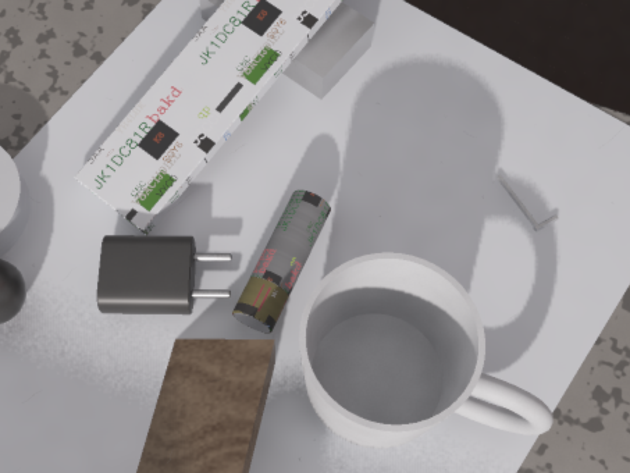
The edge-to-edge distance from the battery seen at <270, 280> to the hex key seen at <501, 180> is 9.0 centimeters.
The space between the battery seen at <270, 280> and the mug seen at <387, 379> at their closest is 1.9 centimeters.
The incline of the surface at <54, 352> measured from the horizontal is 0°.
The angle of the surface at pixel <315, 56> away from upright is 90°.
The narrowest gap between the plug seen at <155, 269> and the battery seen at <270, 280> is 0.4 centimeters.
